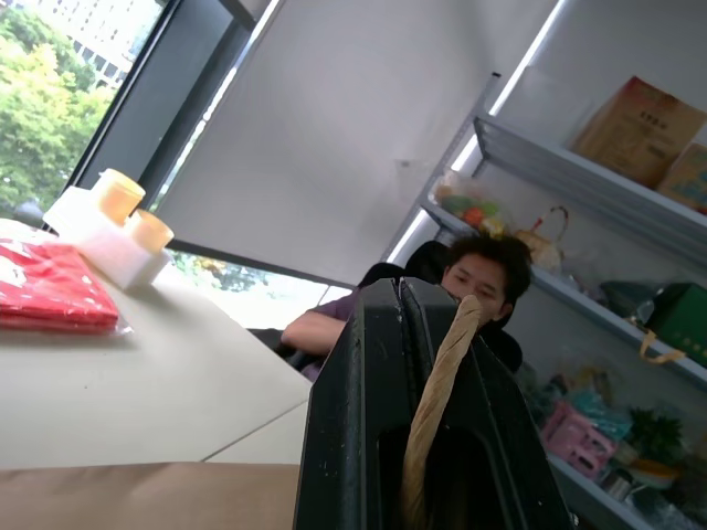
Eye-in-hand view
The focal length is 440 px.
**Question:** Tell me how far into the scene the spot at pixel x=460, y=319 sits, measured from the camera. [m]
**Answer:** I'd estimate 0.069 m.

**Question:** What's the distance from my viewpoint to the spot at pixel x=173, y=328? [m]
**Answer:** 0.578 m.

**Question:** So how much further back is the spot at pixel x=327, y=324 than the spot at pixel x=160, y=464, then? [m]
**Answer:** 0.658 m, approximately.

**Question:** closer one? the spot at pixel x=188, y=75 / the spot at pixel x=463, y=221
**Answer:** It's the spot at pixel x=188, y=75.

**Question:** From the spot at pixel x=188, y=75, how far is the spot at pixel x=457, y=283? [m]
**Answer:** 0.779 m or so.

**Question:** Tell me the distance from the viewpoint to the spot at pixel x=457, y=283. [m]
**Answer:** Somewhere near 1.069 m.

